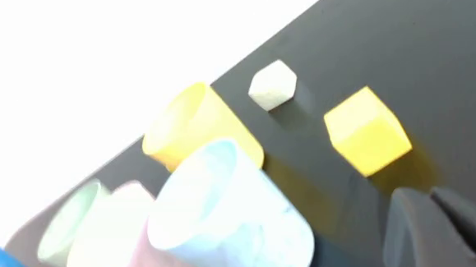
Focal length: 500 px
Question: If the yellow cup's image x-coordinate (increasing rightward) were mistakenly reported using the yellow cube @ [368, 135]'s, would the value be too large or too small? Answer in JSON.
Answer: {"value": "too large"}

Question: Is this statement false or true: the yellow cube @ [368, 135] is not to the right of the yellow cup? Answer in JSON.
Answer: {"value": "false"}

